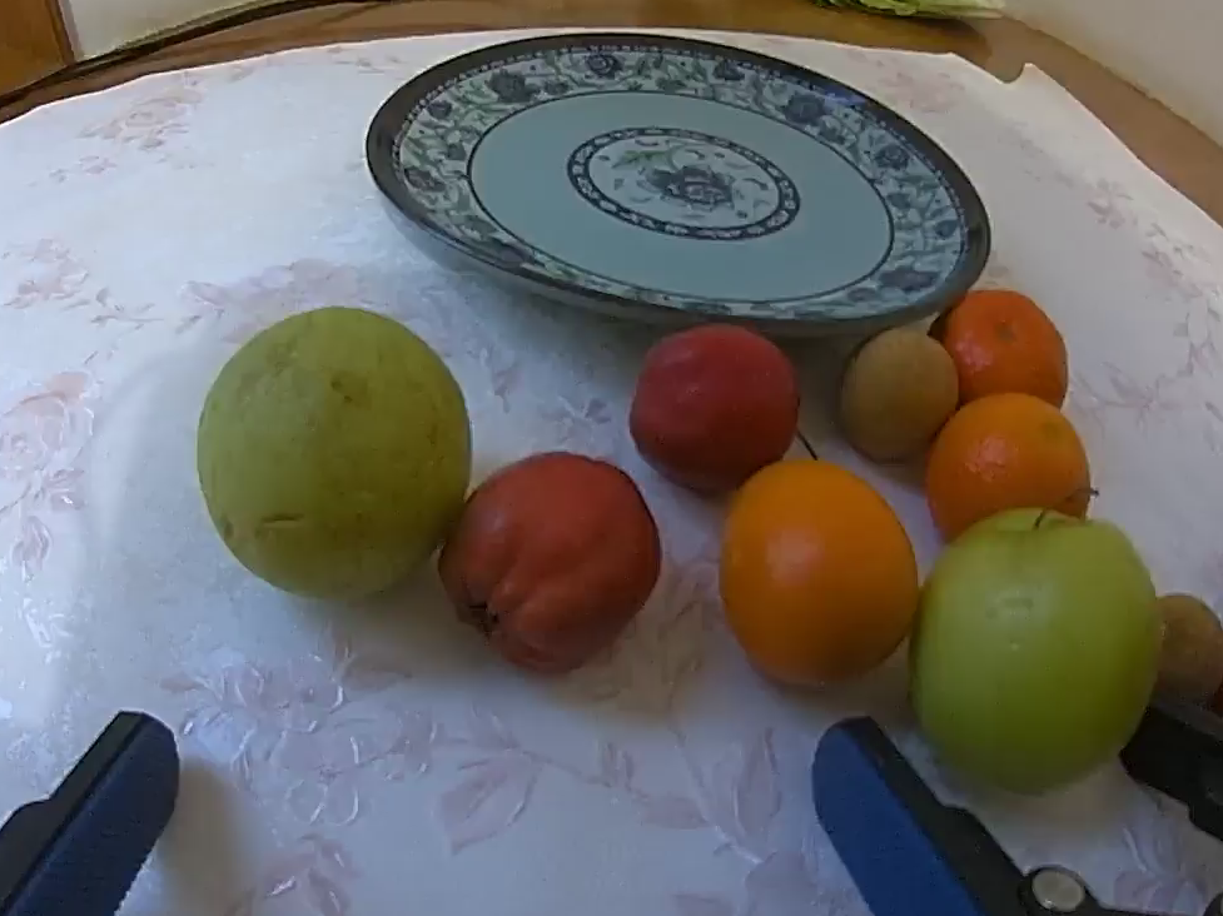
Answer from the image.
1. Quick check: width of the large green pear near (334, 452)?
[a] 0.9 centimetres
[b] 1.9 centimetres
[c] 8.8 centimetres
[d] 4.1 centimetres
d
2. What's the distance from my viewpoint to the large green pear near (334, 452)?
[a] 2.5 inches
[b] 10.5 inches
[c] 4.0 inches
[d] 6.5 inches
c
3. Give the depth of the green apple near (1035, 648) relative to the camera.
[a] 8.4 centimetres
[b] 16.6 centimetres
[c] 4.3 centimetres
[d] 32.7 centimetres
a
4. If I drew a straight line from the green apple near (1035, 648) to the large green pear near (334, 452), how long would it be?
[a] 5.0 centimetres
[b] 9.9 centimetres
b
